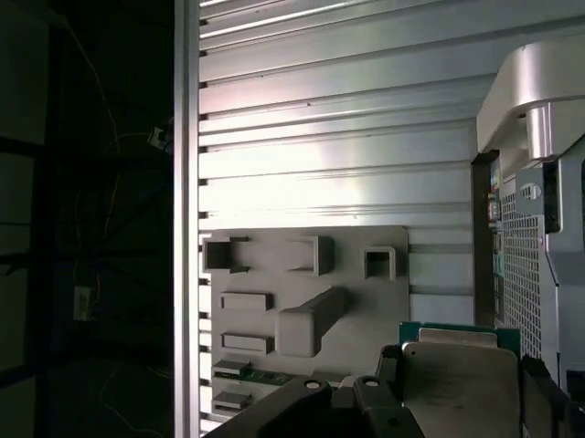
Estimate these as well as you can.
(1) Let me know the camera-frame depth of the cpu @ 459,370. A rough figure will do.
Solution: Approx. 0.14 m
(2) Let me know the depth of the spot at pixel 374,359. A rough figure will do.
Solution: Approx. 0.33 m
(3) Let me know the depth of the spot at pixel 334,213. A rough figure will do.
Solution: Approx. 0.35 m
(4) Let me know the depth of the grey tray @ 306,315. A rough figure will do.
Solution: Approx. 0.23 m
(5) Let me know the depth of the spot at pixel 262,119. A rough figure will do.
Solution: Approx. 0.38 m
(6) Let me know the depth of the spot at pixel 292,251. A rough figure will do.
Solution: Approx. 0.36 m
